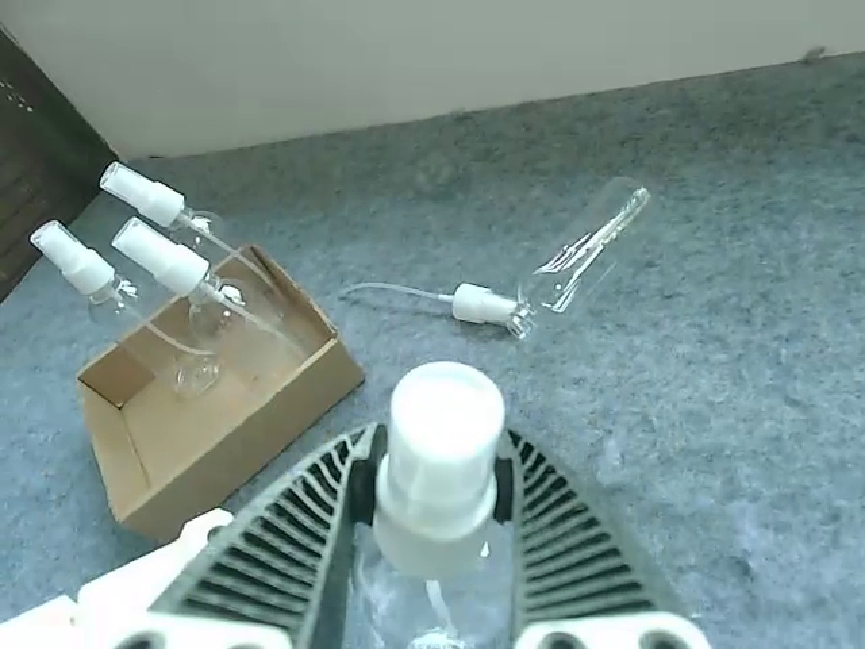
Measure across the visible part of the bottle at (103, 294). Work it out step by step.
True size ≈ 14.5 cm
Endpoints: (33, 232), (208, 387)
Apparent size = √((208 - 33)² + (387 - 232)²) = 234 px
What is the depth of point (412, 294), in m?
0.41
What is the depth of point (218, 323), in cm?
33.1
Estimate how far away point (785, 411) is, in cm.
27.6
